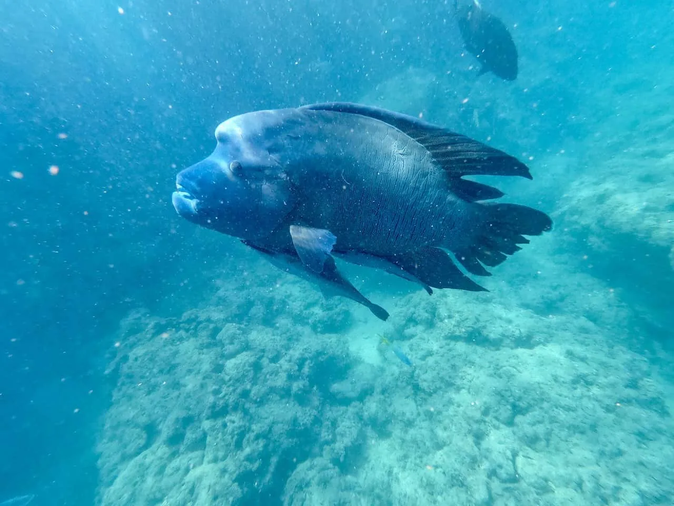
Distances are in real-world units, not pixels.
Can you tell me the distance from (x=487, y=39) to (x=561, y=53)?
2828cm

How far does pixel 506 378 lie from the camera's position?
780 cm

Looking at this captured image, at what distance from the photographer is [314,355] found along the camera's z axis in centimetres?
1022

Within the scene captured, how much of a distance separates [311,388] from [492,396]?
5.29m

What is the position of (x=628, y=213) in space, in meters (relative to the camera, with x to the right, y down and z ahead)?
(10.77, -1.45, 10.60)

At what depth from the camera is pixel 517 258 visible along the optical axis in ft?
45.4

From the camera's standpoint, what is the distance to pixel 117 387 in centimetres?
1141

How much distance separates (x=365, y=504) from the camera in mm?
7219

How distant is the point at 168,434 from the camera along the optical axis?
8109mm

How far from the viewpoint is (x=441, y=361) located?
29.0 feet

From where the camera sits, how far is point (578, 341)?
29.9 feet

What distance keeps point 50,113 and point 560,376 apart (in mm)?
25349

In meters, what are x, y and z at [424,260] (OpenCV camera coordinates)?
(0.44, 0.04, 1.45)

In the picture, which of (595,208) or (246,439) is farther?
(595,208)

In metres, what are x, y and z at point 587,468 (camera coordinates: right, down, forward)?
(5.40, 4.64, 6.18)

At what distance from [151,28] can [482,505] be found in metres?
29.3

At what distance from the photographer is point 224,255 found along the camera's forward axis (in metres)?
16.6

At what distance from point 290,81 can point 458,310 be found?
17267 millimetres

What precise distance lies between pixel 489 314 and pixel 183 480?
9.98 metres

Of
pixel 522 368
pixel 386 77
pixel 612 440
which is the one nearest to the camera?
pixel 612 440

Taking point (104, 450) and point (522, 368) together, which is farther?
point (104, 450)

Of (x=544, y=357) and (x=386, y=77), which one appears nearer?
(x=544, y=357)

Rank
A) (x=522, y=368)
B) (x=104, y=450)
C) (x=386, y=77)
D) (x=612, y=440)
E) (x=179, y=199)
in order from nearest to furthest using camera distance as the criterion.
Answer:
(x=179, y=199), (x=612, y=440), (x=522, y=368), (x=104, y=450), (x=386, y=77)
